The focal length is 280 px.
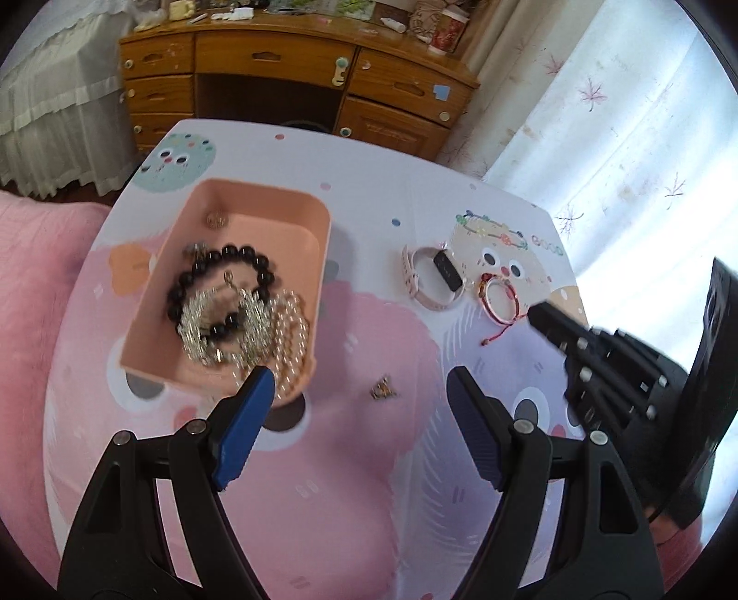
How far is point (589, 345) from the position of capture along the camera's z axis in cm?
12.6

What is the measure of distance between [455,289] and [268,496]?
25.6cm

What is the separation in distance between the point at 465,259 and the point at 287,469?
28.4 cm

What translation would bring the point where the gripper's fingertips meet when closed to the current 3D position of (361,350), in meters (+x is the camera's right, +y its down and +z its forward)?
(0.000, 0.016, 0.103)

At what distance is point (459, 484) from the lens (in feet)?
0.645

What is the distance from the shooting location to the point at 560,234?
1.412ft

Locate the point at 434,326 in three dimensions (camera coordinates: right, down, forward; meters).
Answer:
(0.070, 0.035, 0.264)

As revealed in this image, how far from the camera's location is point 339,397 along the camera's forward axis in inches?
8.29

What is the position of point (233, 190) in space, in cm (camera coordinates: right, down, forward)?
(-11.9, -9.1, 23.1)

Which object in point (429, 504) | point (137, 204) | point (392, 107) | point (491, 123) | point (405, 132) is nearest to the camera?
point (429, 504)

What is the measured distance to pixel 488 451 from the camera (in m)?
0.070

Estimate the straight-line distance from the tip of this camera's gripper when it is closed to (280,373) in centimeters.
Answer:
9.1

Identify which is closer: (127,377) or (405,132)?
(127,377)

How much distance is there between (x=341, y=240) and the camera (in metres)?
0.281

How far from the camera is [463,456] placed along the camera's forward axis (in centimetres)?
21.0

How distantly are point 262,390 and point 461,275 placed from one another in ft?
0.739

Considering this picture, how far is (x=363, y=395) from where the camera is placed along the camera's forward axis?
21.7cm

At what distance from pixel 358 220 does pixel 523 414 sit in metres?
0.277

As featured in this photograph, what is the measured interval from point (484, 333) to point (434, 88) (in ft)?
2.313

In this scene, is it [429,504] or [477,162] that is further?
[477,162]

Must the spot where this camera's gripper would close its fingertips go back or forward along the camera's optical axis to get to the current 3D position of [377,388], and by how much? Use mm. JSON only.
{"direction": "forward", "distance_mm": 90}

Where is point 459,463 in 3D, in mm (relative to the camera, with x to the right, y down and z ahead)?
(87, 154, 207)

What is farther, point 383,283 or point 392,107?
point 392,107

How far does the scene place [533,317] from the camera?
0.550 ft

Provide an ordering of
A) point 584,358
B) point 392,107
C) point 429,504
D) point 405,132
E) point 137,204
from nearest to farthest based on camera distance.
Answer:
point 584,358 → point 429,504 → point 137,204 → point 392,107 → point 405,132

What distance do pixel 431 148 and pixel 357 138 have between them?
0.787 feet

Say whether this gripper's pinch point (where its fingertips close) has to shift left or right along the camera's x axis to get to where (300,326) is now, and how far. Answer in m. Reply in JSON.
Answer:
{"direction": "left", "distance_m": 0.047}
